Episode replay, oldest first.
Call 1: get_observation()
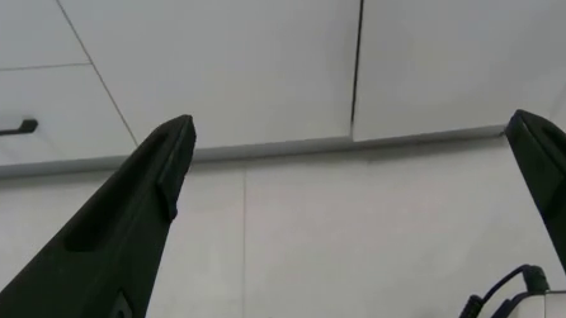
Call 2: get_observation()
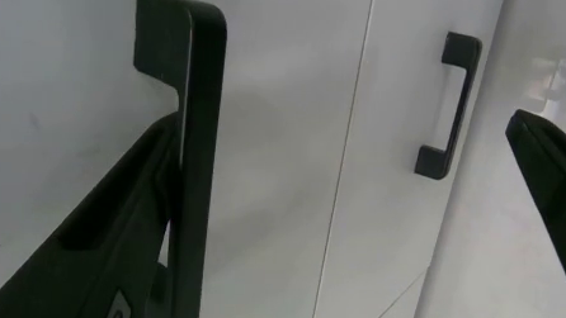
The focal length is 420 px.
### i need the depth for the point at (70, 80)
10.2 centimeters

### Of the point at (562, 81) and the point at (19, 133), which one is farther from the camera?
The point at (562, 81)

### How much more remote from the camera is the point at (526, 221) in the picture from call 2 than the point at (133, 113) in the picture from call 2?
32.9 centimeters

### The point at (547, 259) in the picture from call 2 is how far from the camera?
43.6 centimeters

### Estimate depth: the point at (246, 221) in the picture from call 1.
80.5 centimeters

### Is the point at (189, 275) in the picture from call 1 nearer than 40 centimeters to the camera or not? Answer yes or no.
No

